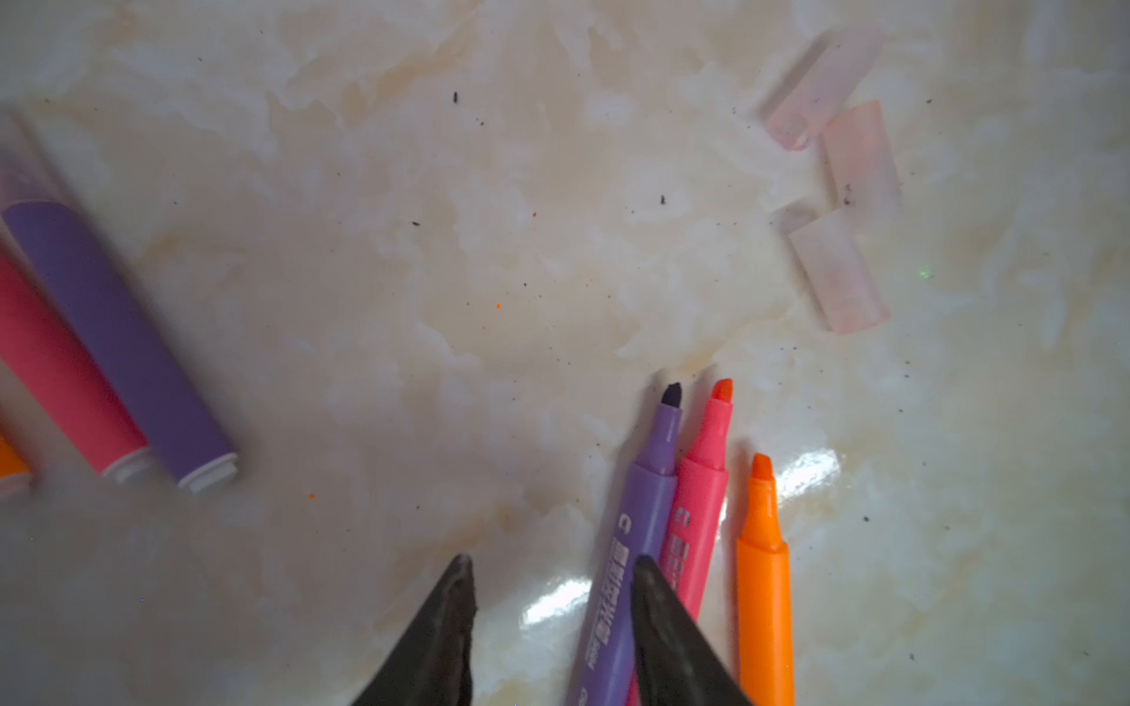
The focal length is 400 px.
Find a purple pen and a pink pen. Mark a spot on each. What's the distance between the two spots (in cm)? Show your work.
Purple pen: pixel (606, 650), depth ≈ 12.0 cm
Pink pen: pixel (700, 493), depth ≈ 12.1 cm
Gap in the image plane ≈ 5.3 cm
Depth gap = 12.1 − 12.0 = 0.1 cm
Straight-line distance = √(gap in the image plane² + depth gap²) = √(5.3² + 0.1²) = 5.3 cm
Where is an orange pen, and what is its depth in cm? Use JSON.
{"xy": [763, 550], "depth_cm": 12.1}
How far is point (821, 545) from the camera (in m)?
0.13
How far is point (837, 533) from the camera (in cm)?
13.3
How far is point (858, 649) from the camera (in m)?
0.13
